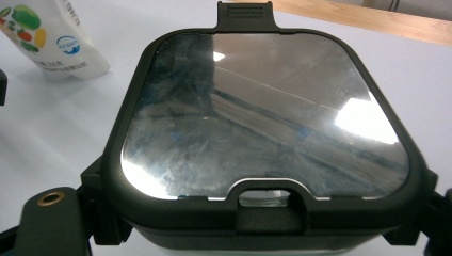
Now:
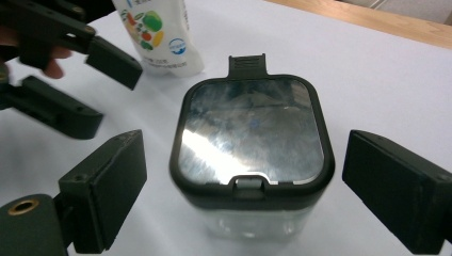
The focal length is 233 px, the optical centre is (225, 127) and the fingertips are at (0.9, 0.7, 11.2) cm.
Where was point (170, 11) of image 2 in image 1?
[44, 3]
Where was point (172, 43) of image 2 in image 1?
[60, 41]
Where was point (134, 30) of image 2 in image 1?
[8, 29]
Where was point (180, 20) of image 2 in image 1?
[61, 14]
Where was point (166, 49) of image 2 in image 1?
[56, 49]
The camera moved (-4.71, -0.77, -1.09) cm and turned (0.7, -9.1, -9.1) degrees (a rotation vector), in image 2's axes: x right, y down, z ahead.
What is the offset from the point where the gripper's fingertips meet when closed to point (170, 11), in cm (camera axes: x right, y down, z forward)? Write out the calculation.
Match in image 1: (44, 3)
Lens distortion: small
Without the rotation = (44, 3) rotated by (-0.7, 9.1, 9.1) degrees = (117, -4)
Parallax in x = 117 - 170 = -53 px
Pixels from centre = 117 - 225 = -108 px
Depth = (focal length * move right - pixels from centre * move ahead) / parallax = (233 * (-4.71) - (-108) * (-1.09)) / (-53) = (-1097.43 - 117.72) / (-53) = -1215.15 / (-53) = 22.9 cm
Right of the camera: about -5.5 cm
Down from the camera: about -11.5 cm
From the fingertips = (right, down, depth) - fingertips = (-5.5, -11.5, 22.9) - (0.9, 0.7, 11.2) = (-6.4, -12.2, 11.7) cm
Between the fingers? no
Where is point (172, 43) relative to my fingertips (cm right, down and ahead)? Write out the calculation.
Match in image 1: (60, 41)
Lens distortion: small
Without the rotation = (60, 41) rotated by (-0.7, 9.1, 9.1) degrees = (124, 32)
Parallax in x = 124 - 172 = -48 px
Pixels from centre = 124 - 225 = -101 px
Depth = (focal length * move right - pixels from centre * move ahead) / parallax = (233 * (-4.71) - (-101) * (-1.09)) / (-48) = (-1097.43 - 110.09) / (-48) = -1207.52 / (-48) = 25.2 cm
Right of the camera = (x - centre x) * depth / focal length = (172 - 225) * 25.2 / 233 = -5.7 cm
Down from the camera = (y - centre y) * depth / focal length = (43 - 127) * 25.2 / 233 = -9.1 cm
From the fingertips = (right, down, depth) - fingertips = (-5.7, -9.1, 25.2) - (0.9, 0.7, 11.2) = (-6.6, -9.8, 14.0) cm
Between the fingers? no
